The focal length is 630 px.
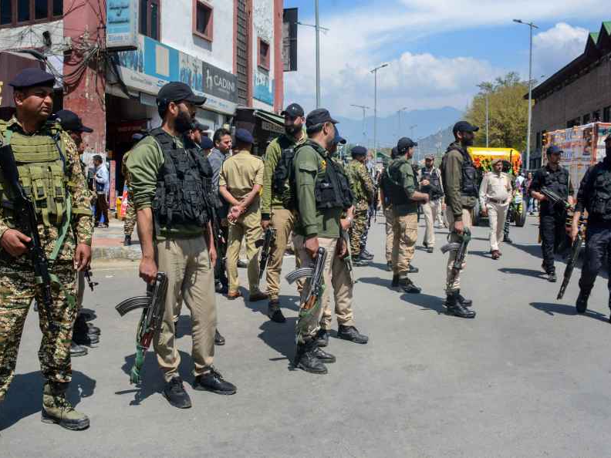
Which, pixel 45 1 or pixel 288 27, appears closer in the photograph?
pixel 45 1

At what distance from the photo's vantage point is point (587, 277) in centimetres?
667

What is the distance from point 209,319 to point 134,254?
6.26 meters

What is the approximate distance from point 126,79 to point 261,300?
35.6 ft

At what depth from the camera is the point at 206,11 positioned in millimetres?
20355

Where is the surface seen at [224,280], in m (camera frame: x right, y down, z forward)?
(-0.99, 0.63, 7.76)

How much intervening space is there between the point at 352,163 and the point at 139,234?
659 centimetres

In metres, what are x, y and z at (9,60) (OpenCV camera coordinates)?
(-7.14, -4.07, 15.23)

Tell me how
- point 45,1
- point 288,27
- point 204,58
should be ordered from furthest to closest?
point 288,27
point 204,58
point 45,1

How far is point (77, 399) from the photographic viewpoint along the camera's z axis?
4.10m

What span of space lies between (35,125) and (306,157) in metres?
1.92

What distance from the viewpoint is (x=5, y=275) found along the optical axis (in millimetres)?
3451

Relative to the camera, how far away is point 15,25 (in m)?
16.3

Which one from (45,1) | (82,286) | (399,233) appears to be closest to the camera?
(82,286)

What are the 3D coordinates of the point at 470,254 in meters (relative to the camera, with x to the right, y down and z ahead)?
(3.06, 0.48, 11.66)

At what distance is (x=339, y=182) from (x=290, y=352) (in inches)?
58.4

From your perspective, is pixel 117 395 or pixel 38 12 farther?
pixel 38 12

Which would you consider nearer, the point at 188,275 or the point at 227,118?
the point at 188,275

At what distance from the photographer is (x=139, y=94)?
17.1 meters

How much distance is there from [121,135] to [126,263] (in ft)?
32.1

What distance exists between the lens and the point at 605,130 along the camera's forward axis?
38.1ft

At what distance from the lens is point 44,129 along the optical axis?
144 inches

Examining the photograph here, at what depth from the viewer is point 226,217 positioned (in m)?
7.53
